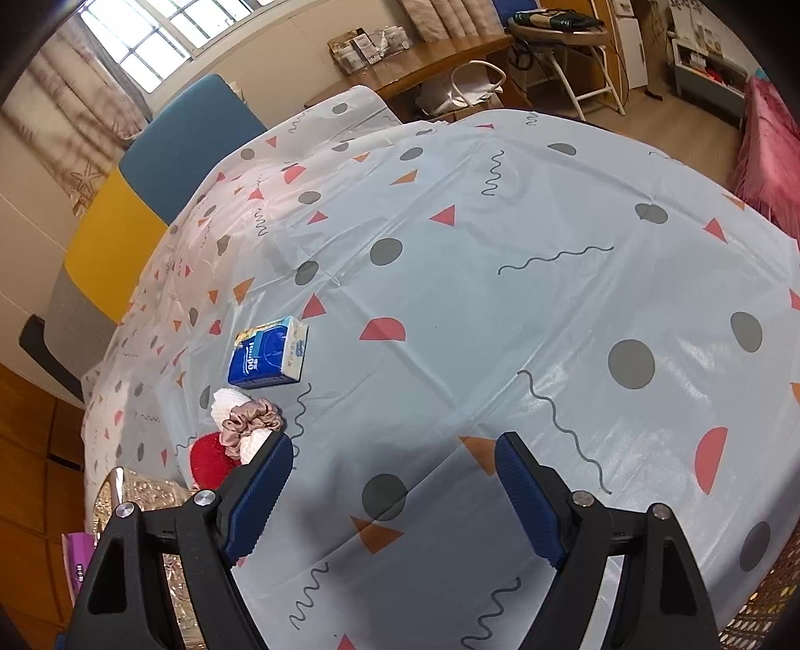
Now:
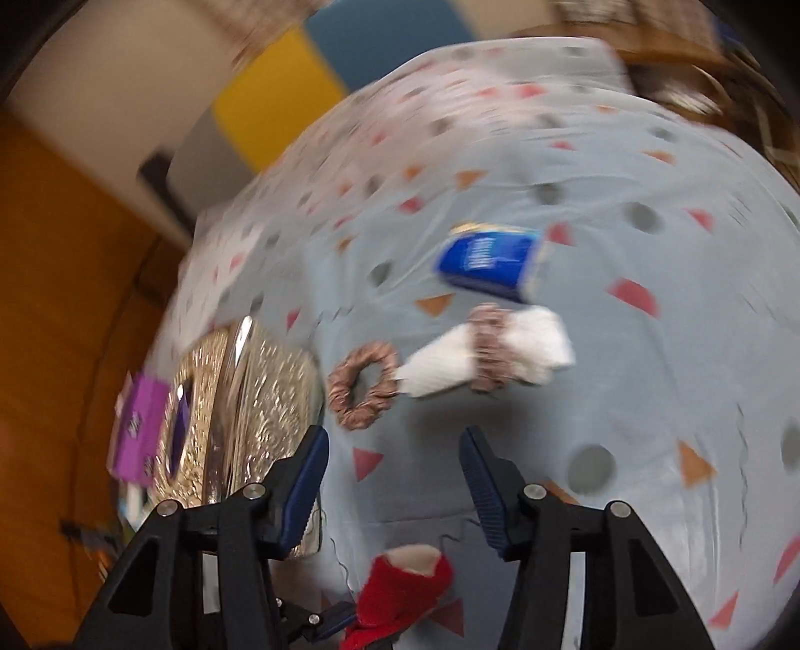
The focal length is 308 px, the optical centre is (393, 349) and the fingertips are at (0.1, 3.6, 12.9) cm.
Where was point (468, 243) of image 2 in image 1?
[242, 352]
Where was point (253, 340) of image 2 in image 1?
[127, 482]
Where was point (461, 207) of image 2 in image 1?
[242, 318]
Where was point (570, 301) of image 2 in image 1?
[330, 363]
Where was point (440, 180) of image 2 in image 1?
[226, 299]
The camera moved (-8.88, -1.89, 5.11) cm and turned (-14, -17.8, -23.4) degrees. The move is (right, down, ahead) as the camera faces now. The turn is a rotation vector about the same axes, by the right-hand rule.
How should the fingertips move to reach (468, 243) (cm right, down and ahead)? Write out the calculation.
Same point in image 1: (242, 352)
Lens distortion: too large to triangulate
Depth ≈ 21.7 cm
Right of the camera ≈ 5.7 cm
Down from the camera ≈ -8.0 cm
Offset = (right, down, depth) − fingertips = (5.7, -8.0, 21.7) − (0.1, 3.6, 12.9) = (5.6, -11.6, 8.8) cm
Is that point where the fingertips would close? no
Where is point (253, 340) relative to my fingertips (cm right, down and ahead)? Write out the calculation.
Same point in image 1: (127, 482)
Lens distortion: too large to triangulate
Depth ≈ 21.2 cm
Right of the camera ≈ -10.4 cm
Down from the camera ≈ -0.7 cm
Offset = (right, down, depth) − fingertips = (-10.4, -0.7, 21.2) − (0.1, 3.6, 12.9) = (-10.5, -4.3, 8.3) cm
Is that point where the fingertips would close? no
